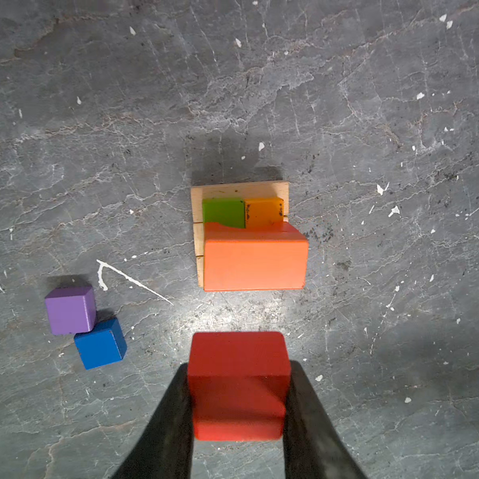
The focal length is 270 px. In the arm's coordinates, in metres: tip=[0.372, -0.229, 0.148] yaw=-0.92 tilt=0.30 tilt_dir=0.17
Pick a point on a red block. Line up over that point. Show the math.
Red block: at (236, 352)
Going straight down, the gripper lands at: (238, 382)
Gap right in the picture ≈ -0.001 m
Gap up in the picture ≈ 0.016 m
Picture right, in the arm's axes = (cos(yaw), sin(yaw)) = (cos(-0.92), sin(-0.92)) = (0.606, -0.796)
Picture up, in the arm's axes = (-sin(yaw), cos(yaw)) = (0.796, 0.606)
Move = gap right · picture right + gap up · picture up = -0.001 · (0.606, -0.796) + 0.016 · (0.796, 0.606) = (0.012, 0.010) m
Goal = tip + move = (0.372, -0.229) + (0.012, 0.010) = (0.384, -0.219) m
Length of the move = √(0.012² + 0.010²) = 0.016 m
Lined up to begin with (within 0.02 m)? 0.016 < 0.02, so yes
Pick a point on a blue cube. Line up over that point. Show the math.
Blue cube: at (100, 344)
Going straight down, the gripper lands at: (238, 382)
Gap right in the picture ≈ -0.092 m
Gap up in the picture ≈ -0.060 m (measured parallel to the ground, though from here the point appears above the landing spot)
Picture right, in the arm's axes = (cos(yaw), sin(yaw)) = (cos(-0.92), sin(-0.92)) = (0.606, -0.796)
Picture up, in the arm's axes = (-sin(yaw), cos(yaw)) = (0.796, 0.606)
Move = gap right · picture right + gap up · picture up = -0.092 · (0.606, -0.796) + (-0.060) · (0.796, 0.606) = (-0.104, 0.037) m
Goal = tip + move = (0.372, -0.229) + (-0.104, 0.037) = (0.268, -0.192) m
Length of the move = √((-0.104)² + 0.037²) = 0.110 m
Lined up to begin with (within 0.02 m)? 0.110 ≥ 0.02, so no
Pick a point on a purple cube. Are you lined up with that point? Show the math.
Purple cube: at (70, 310)
Going straight down, the gripper lands at: (238, 382)
Gap right in the picture ≈ -0.111 m
Gap up in the picture ≈ -0.031 m (measured parallel to the ground, though from here the point appears above the landing spot)
Picture right, in the arm's axes = (cos(yaw), sin(yaw)) = (cos(-0.92), sin(-0.92)) = (0.606, -0.796)
Picture up, in the arm's axes = (-sin(yaw), cos(yaw)) = (0.796, 0.606)
Move = gap right · picture right + gap up · picture up = -0.111 · (0.606, -0.796) + (-0.031) · (0.796, 0.606) = (-0.092, 0.070) m
Goal = tip + move = (0.372, -0.229) + (-0.092, 0.070) = (0.280, -0.159) m
Length of the move = √((-0.092)² + 0.070²) = 0.116 m
Lined up (within 0.02 m)? 0.116 ≥ 0.02, so no
